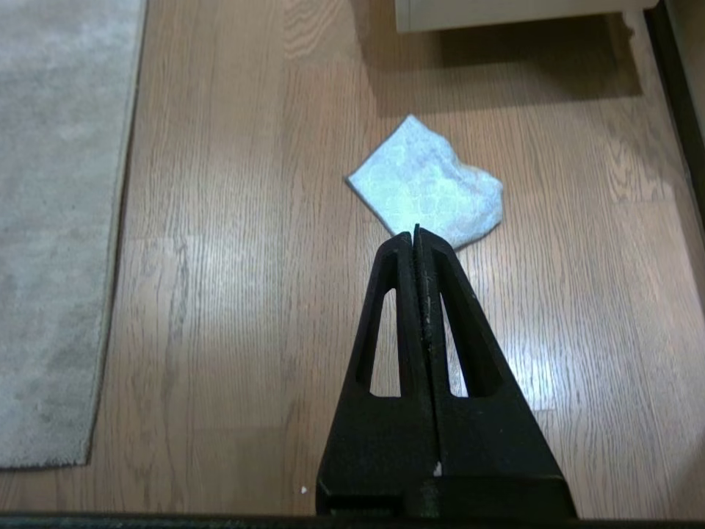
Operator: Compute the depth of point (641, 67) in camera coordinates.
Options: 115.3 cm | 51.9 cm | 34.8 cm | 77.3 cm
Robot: 77.3 cm
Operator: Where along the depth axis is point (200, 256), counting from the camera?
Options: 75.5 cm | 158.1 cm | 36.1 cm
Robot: 75.5 cm
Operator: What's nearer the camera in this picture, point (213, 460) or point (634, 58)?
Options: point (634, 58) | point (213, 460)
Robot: point (213, 460)
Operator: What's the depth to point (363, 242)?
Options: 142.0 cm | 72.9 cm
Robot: 72.9 cm
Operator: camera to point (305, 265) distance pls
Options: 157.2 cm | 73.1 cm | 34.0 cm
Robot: 73.1 cm
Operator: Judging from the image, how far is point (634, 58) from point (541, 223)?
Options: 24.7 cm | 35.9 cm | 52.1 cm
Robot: 35.9 cm
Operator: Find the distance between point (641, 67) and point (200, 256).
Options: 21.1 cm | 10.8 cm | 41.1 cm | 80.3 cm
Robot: 80.3 cm
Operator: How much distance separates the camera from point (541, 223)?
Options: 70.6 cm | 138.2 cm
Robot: 70.6 cm
